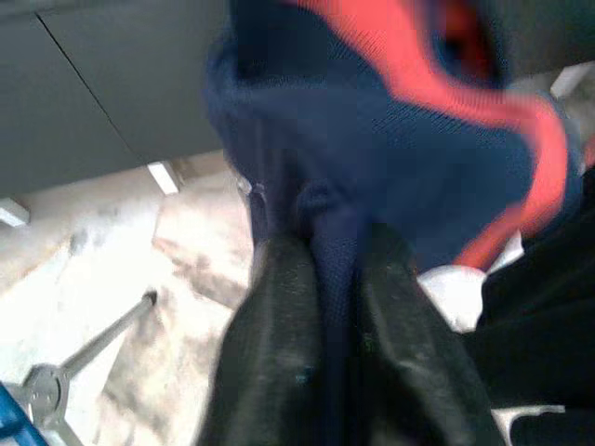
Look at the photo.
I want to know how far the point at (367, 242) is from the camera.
3 in
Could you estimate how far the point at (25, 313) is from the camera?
33 in
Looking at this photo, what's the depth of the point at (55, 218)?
37 in
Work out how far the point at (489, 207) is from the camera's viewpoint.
4 in
